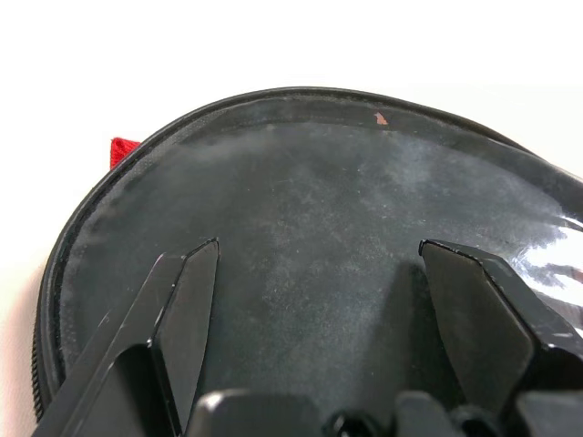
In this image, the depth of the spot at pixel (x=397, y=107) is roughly 164 millimeters.
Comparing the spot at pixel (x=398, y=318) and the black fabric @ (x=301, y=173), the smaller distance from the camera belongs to the spot at pixel (x=398, y=318).
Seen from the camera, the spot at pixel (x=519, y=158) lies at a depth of 144 millimeters.
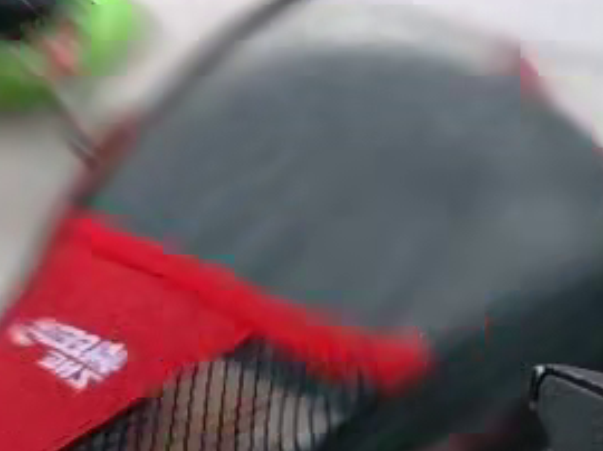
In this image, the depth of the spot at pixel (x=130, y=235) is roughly 240 millimeters.
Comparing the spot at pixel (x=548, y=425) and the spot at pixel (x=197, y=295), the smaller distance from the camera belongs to the spot at pixel (x=548, y=425).
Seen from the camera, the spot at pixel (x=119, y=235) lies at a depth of 239 millimeters.
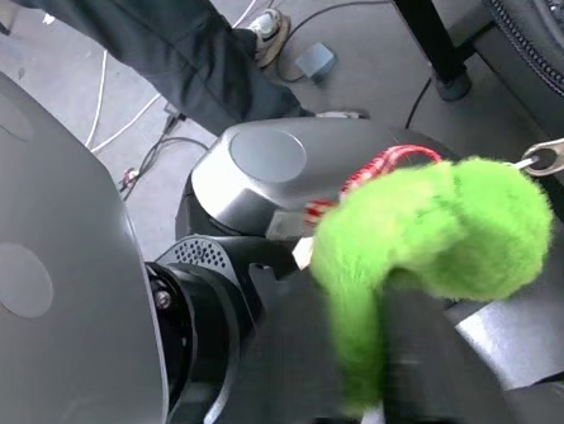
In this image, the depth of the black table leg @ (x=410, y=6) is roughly 813 millimeters.
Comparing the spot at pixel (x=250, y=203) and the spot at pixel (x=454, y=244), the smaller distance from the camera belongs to the spot at pixel (x=454, y=244).
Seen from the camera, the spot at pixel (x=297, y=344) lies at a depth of 68 millimeters.
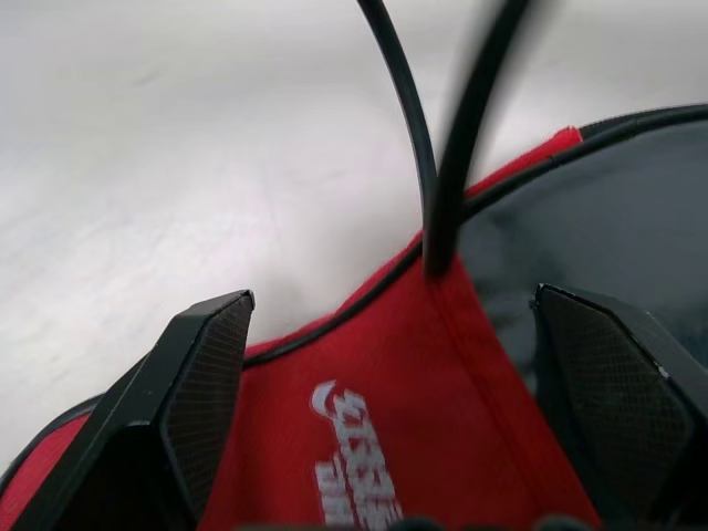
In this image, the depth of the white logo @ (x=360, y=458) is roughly 93 millimeters.
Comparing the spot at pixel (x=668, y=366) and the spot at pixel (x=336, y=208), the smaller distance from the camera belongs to the spot at pixel (x=668, y=366).
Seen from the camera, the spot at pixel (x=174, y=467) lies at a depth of 61 millimeters.
